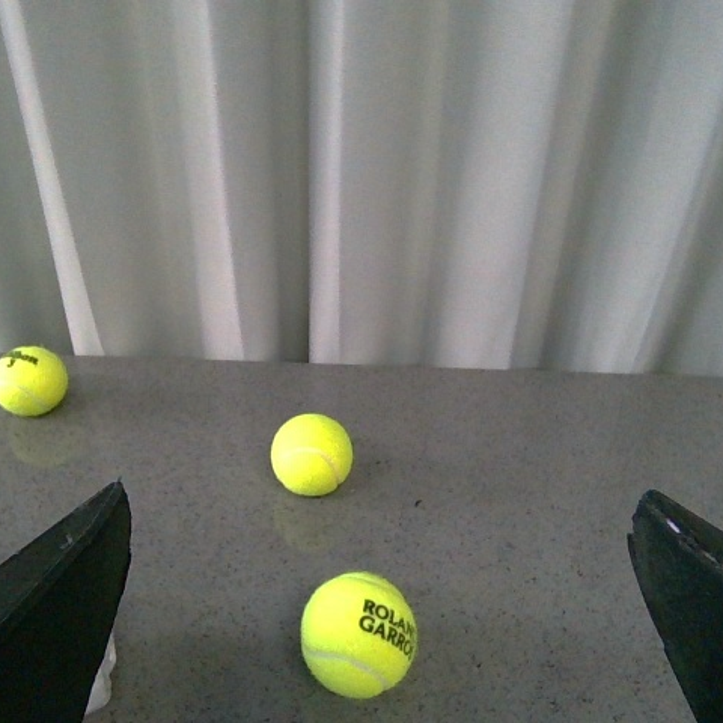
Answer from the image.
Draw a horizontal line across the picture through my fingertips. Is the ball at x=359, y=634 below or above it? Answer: In the picture, the ball at x=359, y=634 is below the fingertips.
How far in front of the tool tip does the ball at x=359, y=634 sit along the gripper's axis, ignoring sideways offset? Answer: About 13.6 cm along the axis.
